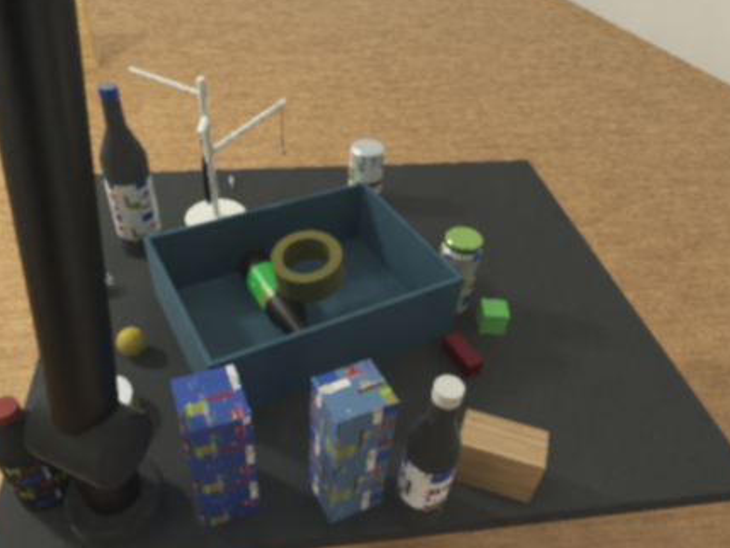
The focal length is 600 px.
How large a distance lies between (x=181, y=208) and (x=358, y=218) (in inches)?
14.33

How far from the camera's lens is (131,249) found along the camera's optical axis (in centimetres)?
106.5

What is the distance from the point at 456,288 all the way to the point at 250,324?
33.3 cm

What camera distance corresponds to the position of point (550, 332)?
1006 millimetres

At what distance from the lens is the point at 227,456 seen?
0.623 meters

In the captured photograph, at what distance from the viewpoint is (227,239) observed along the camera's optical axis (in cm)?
100.9

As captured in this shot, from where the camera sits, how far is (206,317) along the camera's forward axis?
38.18 inches

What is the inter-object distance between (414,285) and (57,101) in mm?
691

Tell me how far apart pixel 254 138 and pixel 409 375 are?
2.050m

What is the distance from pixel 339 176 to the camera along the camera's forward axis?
1343 mm

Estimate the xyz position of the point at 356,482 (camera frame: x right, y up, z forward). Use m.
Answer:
(-0.010, -0.241, 0.680)

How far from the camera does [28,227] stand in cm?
46.3

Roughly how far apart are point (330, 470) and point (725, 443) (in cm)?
58.7

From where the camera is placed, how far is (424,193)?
51.68 inches

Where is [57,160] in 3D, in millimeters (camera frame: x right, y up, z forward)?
(-228, 83, 442)

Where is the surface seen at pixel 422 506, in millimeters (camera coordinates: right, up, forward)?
(68, -273, 693)

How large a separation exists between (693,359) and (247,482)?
1.634 m

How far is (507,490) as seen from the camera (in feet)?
2.477
